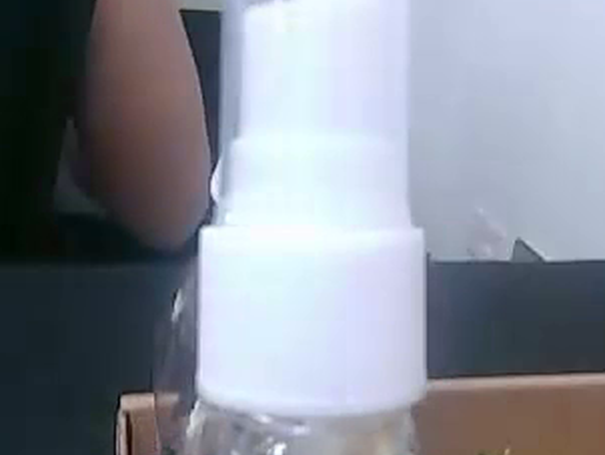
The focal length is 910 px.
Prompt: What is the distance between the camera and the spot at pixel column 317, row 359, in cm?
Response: 9.1

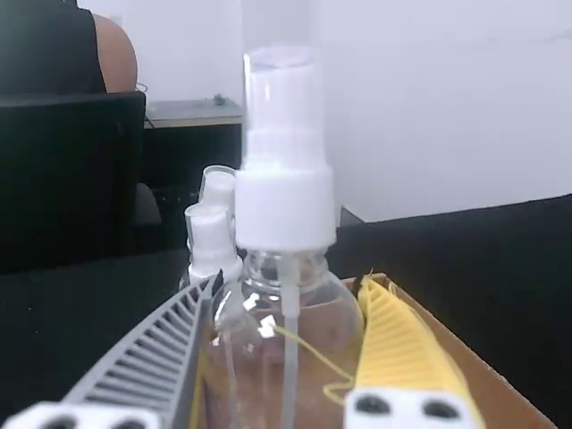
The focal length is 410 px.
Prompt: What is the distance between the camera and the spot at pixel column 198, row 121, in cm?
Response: 148.0

